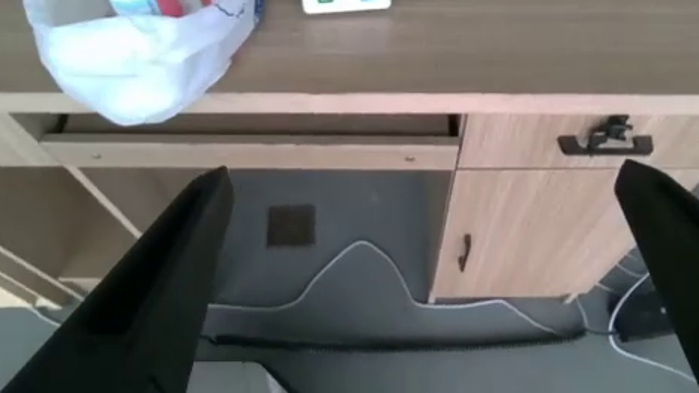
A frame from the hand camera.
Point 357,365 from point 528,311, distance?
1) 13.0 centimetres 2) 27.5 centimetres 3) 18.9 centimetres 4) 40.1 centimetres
4) 40.1 centimetres
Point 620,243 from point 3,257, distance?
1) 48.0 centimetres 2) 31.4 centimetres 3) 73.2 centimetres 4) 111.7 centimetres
4) 111.7 centimetres
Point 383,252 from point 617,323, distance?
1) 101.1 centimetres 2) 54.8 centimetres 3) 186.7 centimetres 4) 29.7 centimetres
2) 54.8 centimetres
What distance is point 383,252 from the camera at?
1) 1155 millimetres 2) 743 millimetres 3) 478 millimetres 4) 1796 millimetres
1) 1155 millimetres
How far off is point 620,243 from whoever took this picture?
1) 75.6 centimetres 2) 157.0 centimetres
1) 75.6 centimetres
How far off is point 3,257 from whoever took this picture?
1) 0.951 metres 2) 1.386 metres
1) 0.951 metres
